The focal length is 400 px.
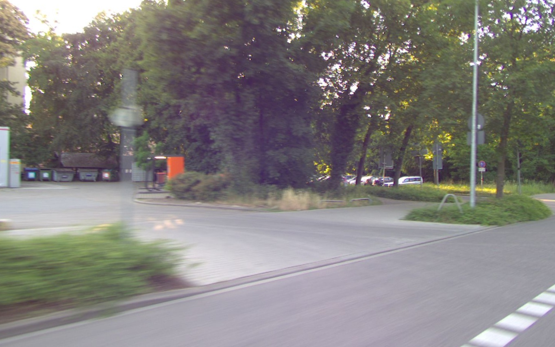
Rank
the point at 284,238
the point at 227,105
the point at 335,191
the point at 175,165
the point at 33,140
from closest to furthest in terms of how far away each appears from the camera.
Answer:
the point at 284,238
the point at 227,105
the point at 335,191
the point at 175,165
the point at 33,140

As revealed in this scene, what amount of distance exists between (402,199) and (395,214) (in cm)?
839

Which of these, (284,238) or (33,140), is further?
(33,140)

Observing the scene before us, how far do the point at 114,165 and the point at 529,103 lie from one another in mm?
41835

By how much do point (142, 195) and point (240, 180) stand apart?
5.71 metres

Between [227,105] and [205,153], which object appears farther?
[205,153]

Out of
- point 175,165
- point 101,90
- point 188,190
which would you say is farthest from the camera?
point 101,90

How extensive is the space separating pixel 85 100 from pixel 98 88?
808cm

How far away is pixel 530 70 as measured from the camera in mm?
13212

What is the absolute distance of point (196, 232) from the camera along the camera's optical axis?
360 inches

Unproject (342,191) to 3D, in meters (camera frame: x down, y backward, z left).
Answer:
(0.99, -23.14, -3.59)

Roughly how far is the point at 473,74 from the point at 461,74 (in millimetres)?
569

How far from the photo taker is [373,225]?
11.6 metres

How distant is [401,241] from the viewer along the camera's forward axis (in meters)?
9.38

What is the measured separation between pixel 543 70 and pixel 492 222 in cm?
498

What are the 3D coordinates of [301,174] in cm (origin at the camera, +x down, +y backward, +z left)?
(4, -2197, -123)

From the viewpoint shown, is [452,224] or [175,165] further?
[175,165]

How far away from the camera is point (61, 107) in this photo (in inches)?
1681

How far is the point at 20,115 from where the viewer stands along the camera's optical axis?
141ft

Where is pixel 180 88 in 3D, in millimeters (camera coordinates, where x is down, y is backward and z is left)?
(-3652, -17612, 4329)

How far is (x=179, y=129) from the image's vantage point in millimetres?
30518

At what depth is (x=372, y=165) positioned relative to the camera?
73971mm

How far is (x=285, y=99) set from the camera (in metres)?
21.4
